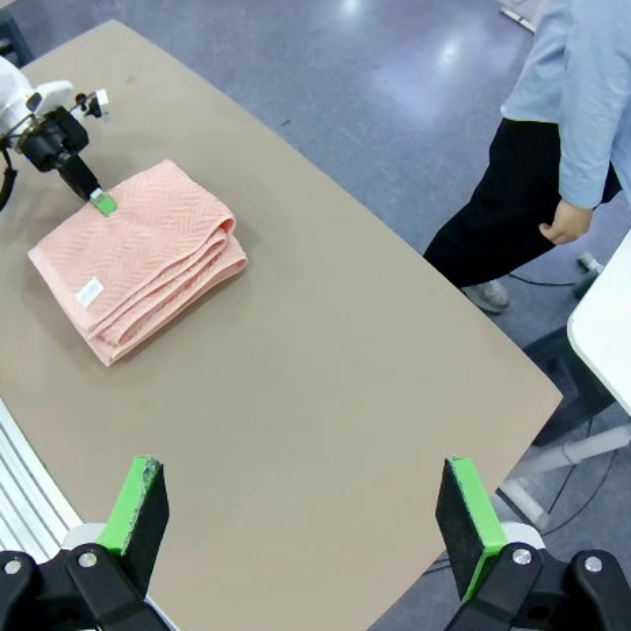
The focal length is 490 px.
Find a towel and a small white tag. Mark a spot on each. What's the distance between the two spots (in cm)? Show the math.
Towel: at (120, 272), depth ≈ 62.4 cm
Small white tag: at (93, 288), depth ≈ 61.5 cm
Difference across the image ≈ 4.1 cm
Depth difference = 62.4 - 61.5 = 0.9 cm
Straight-line distance = √(difference across the image² + depth difference²) = √(4.1² + 0.9²) = 4.2 cm
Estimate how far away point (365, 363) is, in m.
0.651
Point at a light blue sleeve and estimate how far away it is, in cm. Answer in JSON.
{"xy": [614, 30], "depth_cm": 48.8}
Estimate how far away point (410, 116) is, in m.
2.033
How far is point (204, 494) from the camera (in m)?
0.578
